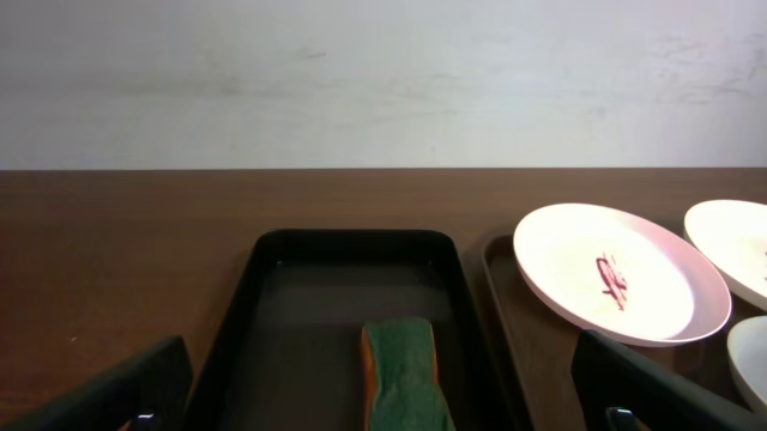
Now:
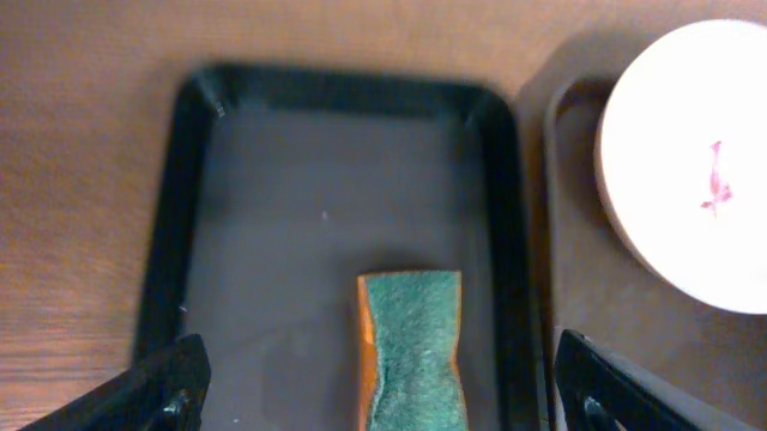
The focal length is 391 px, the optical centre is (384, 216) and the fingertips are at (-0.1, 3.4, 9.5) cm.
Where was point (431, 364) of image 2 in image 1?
[415, 370]
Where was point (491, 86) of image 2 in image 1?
[438, 230]
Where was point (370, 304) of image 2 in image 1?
[370, 337]
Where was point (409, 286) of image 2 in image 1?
[395, 325]
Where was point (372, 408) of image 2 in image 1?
[373, 401]
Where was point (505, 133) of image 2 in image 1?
[448, 251]
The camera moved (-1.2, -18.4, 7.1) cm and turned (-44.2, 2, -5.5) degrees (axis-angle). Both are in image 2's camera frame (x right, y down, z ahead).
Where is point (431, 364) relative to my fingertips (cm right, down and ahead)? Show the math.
Same point in image 1: (415, 370)
Lens distortion: small
With the camera's turn undone = (415, 370) rotated by (44.2, -2, 5.5) degrees = (401, 55)
Disparity in y = 55 − 364 = -309 px
Pixels from centre = 55 − 216 = -161 px
Depth = (focal length × move down − pixels from centre × move ahead) / disparity = (391 × (-18.4) − (-161) × 7.1) / (-309) = (-7194.4 − (-1143.1)) / (-309) = -6051.3 / (-309) = 19.6 cm
Right of the camera = (x − centre x) × depth / focal length = (431 − 384) × 19.6 / 391 = 2.4 cm
Down from the camera = (y − centre y) × depth / focal length = (364 − 216) × 19.6 / 391 = 7.4 cm
From the fingertips = (right, down, depth) − fingertips = (2.4, 7.4, 19.6) − (-0.1, 3.4, 9.5) = (2.5, 4.0, 10.1) cm
Between the fingers? no
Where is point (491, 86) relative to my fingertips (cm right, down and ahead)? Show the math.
Same point in image 1: (438, 230)
Lens distortion: small
With the camera's turn undone = (438, 230) rotated by (44.2, -2, 5.5) degrees = (456, -129)
Disparity in y = -129 − 86 = -215 px
Pixels from centre = -129 − 216 = -345 px
Depth = (focal length × move down − pixels from centre × move ahead) / disparity = (391 × (-18.4) − (-345) × 7.1) / (-215) = (-7194.4 − (-2449.5)) / (-215) = -4744.9 / (-215) = 22.1 cm
Right of the camera = (x − centre x) × depth / focal length = (491 − 384) × 22.1 / 391 = 6.0 cm
Down from the camera = (y − centre y) × depth / focal length = (86 − 216) × 22.1 / 391 = -7.3 cm
From the fingertips = (right, down, depth) − fingertips = (6.0, -7.3, 22.1) − (-0.1, 3.4, 9.5) = (6.1, -10.7, 12.6) cm
Between the fingers? no
